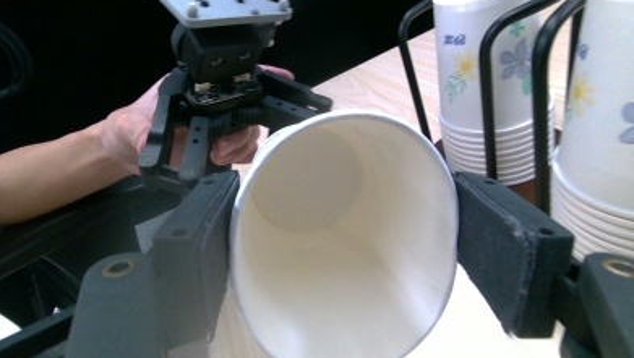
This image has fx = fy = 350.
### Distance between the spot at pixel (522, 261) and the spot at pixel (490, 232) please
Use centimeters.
It comes to 1.2 cm.

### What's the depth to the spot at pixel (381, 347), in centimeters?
I'd say 9.3 cm.

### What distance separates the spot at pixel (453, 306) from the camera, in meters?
I'd say 0.198 m.

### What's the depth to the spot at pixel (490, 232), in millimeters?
The spot at pixel (490, 232) sits about 81 mm away.

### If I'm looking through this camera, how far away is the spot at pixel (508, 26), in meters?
Around 0.188 m.

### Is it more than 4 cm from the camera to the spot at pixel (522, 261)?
Yes

